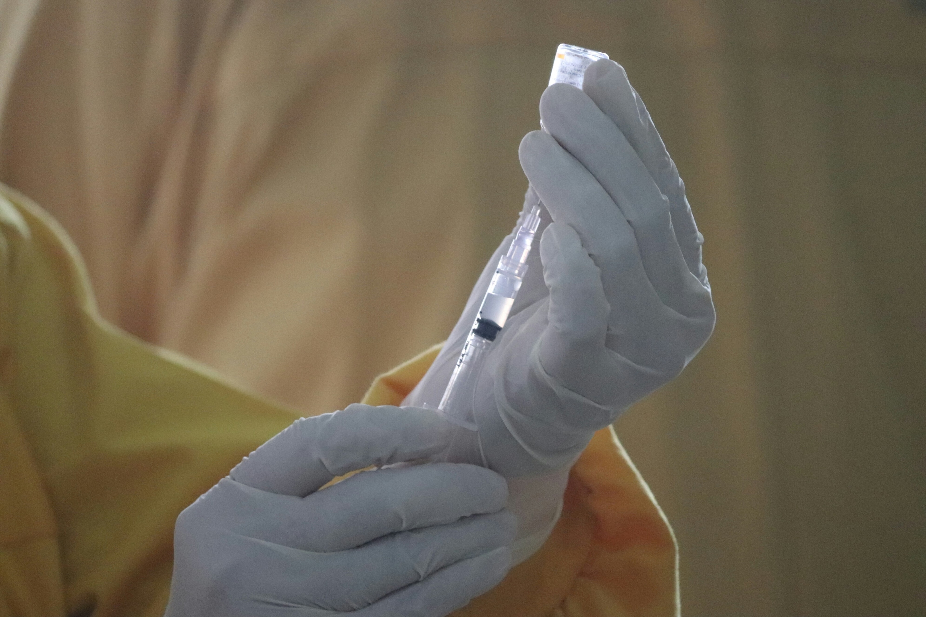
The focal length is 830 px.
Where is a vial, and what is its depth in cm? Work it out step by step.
Location: (572, 64)
Edges: (546, 84), (602, 52)
Apparent size = √((602 - 546)² + (84 - 52)²) = 64 px
Real size ≈ 2.2 cm
Distance = focal length × real size / apparent size = 830 × 2.2 / 64 = 28.5 cm
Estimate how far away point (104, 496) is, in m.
0.304
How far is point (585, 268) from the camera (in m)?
0.253
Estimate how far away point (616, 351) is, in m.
0.274
